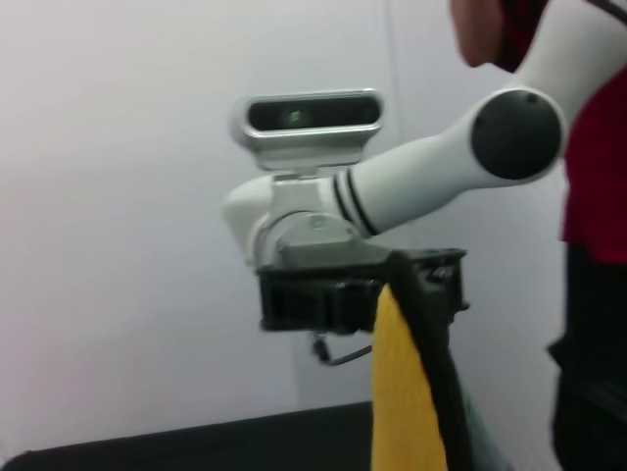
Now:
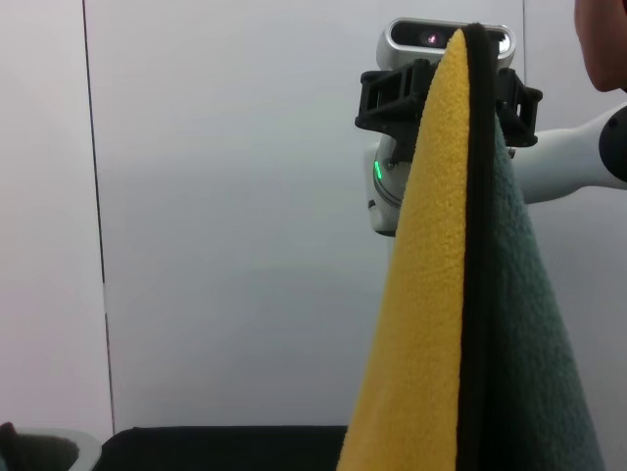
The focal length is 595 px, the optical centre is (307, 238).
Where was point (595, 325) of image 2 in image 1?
[470, 280]
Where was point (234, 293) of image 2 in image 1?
[112, 300]
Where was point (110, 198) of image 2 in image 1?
out of view
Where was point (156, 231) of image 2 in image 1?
[13, 242]
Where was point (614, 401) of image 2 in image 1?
[492, 348]
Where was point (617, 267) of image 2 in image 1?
[486, 224]
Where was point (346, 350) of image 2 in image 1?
[238, 343]
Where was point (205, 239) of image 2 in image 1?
[72, 246]
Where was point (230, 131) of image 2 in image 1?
[87, 125]
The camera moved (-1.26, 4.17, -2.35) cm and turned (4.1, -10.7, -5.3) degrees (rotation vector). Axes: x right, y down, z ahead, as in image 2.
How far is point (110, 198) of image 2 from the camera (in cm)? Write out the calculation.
In image 1: out of view, so can't triangulate
Depth ~ 80.6 cm
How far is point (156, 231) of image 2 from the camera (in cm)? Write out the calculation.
In image 1: (13, 242)
Lens distortion: small
Without the rotation = (13, 242) rotated by (-4.1, 10.7, 5.3) degrees = (139, 263)
Parallax in y = 263 - 231 = 32 px
Pixels from centre = 263 - 238 = 25 px
Depth = (focal length * move down - pixels from centre * move ahead) / parallax = (595 * 4.17 - 25 * (-2.35)) / 32 = (2481.15 - (-58.75)) / 32 = 2539.9 / 32 = 79.4 cm
